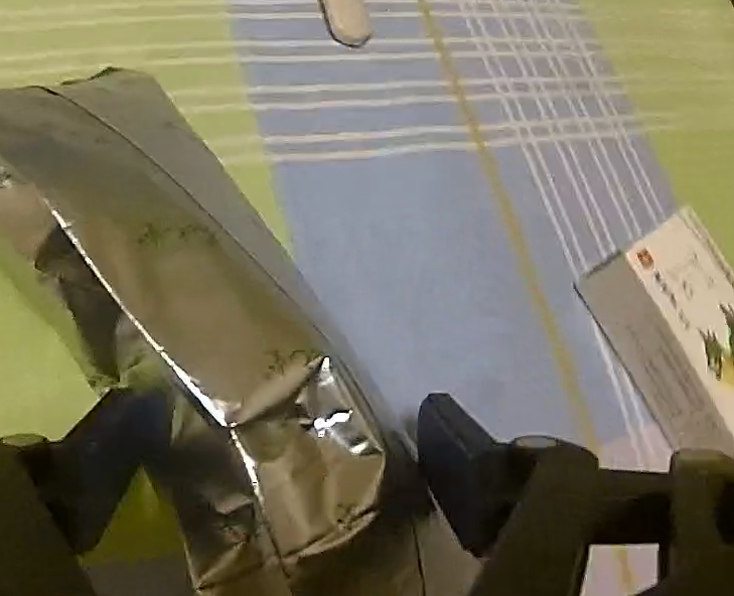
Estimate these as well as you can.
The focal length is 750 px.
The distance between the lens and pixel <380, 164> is 0.211 m.
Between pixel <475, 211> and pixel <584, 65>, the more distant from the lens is pixel <584, 65>.
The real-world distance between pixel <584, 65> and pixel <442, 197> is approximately 0.091 m.
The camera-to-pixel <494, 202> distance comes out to 0.220 m.
